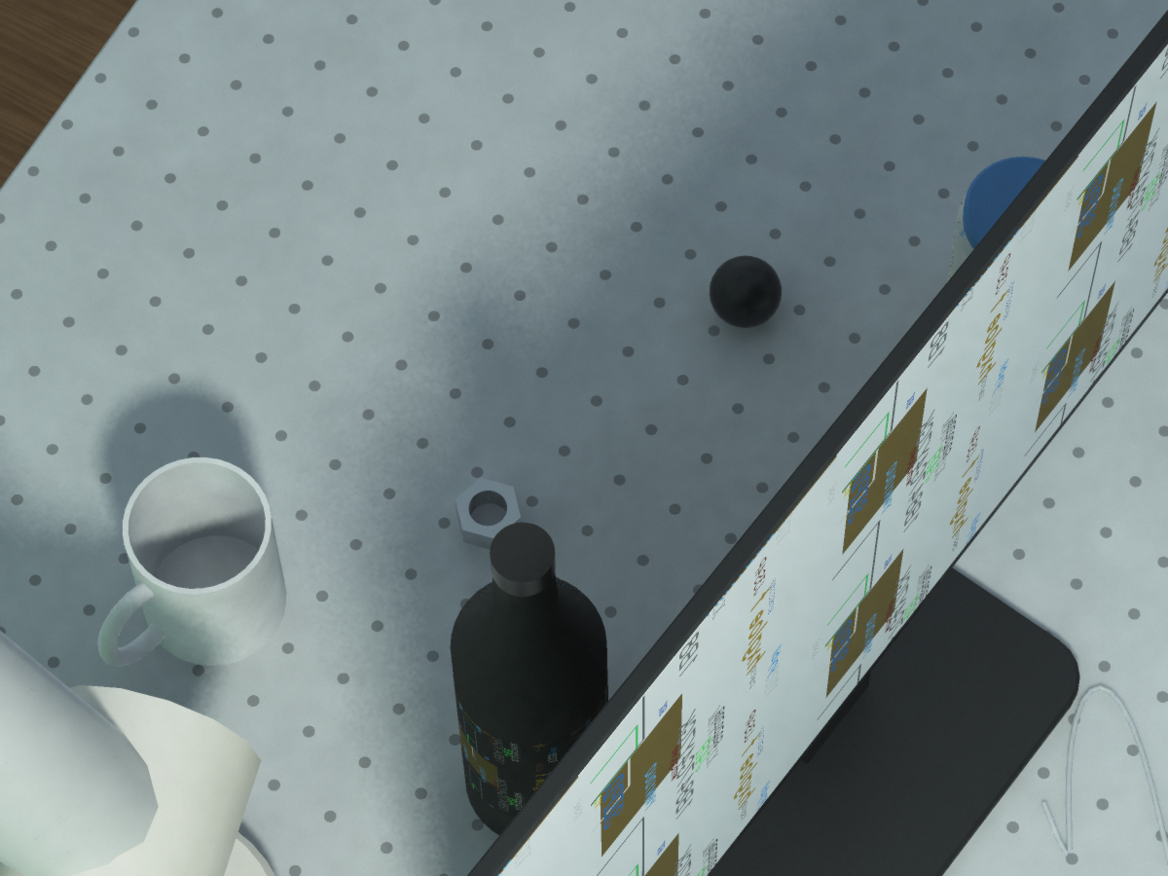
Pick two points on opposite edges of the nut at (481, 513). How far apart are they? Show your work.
Physical span ~ 3.2 cm
Edges: (459, 519), (516, 505)
Span in pixels = sqrt((516 - 459)**2 + (519 - 505)**2) = 59 px
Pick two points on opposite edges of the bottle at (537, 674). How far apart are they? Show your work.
Physical span ~ 7.4 cm
Edges: (455, 684), (607, 667)
Span in pixels = sqrt((607 - 455)**2 + (684 - 667)**2) = 153 px
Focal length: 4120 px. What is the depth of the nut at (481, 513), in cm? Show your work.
Distance = focal length * physical span / span in pixels = 4120 * 3.2 / 59 = 223.5 cm
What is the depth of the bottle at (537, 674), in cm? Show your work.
Distance = focal length * physical span / span in pixels = 4120 * 7.4 / 153 = 199.3 cm
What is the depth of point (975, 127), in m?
2.325
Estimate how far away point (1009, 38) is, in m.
2.349
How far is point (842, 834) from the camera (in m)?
2.140
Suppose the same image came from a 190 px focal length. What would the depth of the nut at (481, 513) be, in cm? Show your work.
Distance = focal length * physical span / span in pixels = 190 * 3.2 / 59 = 10.3 cm
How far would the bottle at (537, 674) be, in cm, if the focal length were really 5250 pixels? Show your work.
Distance = focal length * physical span / span in pixels = 5250 * 7.4 / 153 = 253.9 cm
